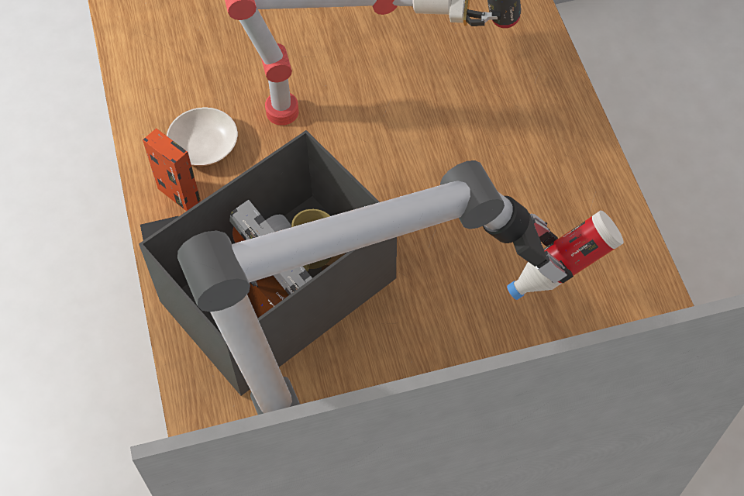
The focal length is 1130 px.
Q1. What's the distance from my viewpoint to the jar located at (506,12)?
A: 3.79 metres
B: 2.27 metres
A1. B

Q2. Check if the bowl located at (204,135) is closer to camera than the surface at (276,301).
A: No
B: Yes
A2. A

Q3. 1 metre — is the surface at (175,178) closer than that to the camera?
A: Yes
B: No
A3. B

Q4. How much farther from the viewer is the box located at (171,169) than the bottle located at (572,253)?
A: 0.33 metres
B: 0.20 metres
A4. A

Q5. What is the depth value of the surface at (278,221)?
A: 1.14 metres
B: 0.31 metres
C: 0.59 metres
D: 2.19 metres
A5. D

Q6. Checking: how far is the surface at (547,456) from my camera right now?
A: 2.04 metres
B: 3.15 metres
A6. A

